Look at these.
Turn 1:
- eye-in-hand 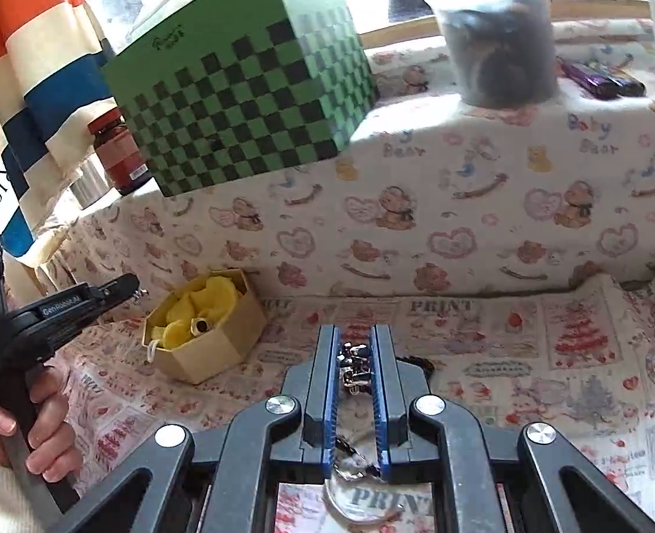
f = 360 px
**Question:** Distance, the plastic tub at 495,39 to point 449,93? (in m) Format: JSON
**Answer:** {"value_m": 0.085}

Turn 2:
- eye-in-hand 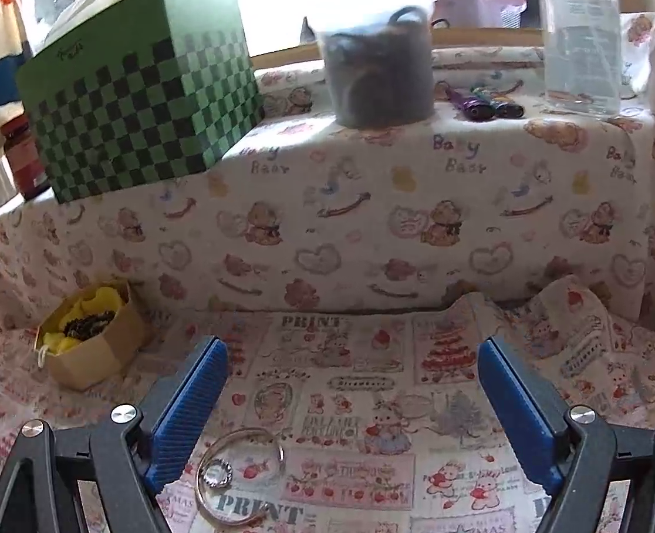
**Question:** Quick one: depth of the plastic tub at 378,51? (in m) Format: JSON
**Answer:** {"value_m": 0.200}

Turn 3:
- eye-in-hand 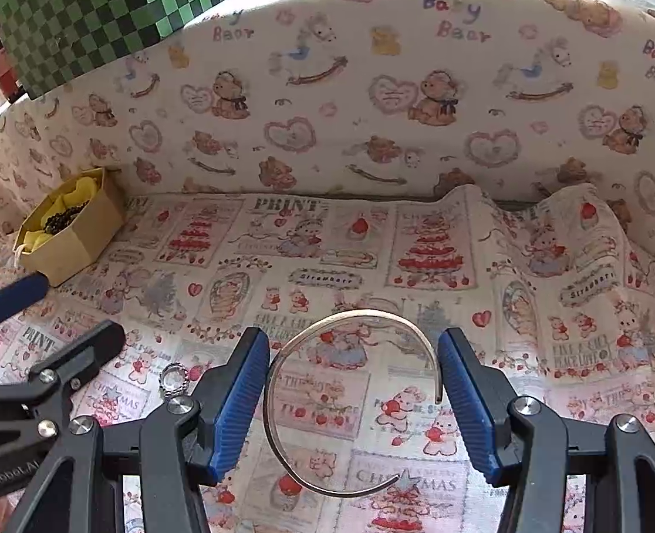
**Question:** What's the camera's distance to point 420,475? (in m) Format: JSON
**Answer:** {"value_m": 0.134}

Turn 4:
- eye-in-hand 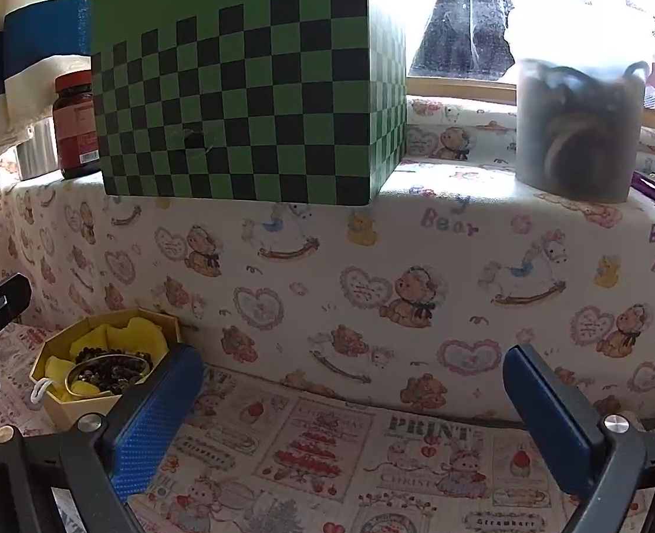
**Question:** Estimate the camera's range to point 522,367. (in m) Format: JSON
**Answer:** {"value_m": 0.085}

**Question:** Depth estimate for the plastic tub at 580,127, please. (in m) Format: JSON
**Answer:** {"value_m": 0.141}

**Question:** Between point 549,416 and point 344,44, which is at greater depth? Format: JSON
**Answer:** {"value": "point 344,44"}

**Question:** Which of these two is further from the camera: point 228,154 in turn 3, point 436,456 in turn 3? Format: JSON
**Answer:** {"value": "point 228,154 in turn 3"}

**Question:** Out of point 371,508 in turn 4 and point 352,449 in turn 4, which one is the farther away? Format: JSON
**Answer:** {"value": "point 352,449 in turn 4"}

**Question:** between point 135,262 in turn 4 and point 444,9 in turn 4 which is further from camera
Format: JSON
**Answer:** {"value": "point 444,9 in turn 4"}

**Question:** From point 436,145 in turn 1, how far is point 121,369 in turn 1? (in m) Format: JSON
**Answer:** {"value_m": 0.387}

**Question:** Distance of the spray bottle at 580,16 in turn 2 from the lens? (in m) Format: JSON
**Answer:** {"value_m": 0.174}

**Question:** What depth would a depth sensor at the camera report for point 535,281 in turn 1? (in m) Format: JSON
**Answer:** {"value_m": 0.254}

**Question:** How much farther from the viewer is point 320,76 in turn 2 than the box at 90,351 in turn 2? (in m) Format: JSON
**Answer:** {"value_m": 0.048}

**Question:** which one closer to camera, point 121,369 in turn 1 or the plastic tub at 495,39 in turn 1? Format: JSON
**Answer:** {"value": "plastic tub at 495,39 in turn 1"}

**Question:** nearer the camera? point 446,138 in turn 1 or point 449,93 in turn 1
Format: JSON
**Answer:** {"value": "point 446,138 in turn 1"}

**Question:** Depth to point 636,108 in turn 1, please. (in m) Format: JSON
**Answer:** {"value_m": 0.146}

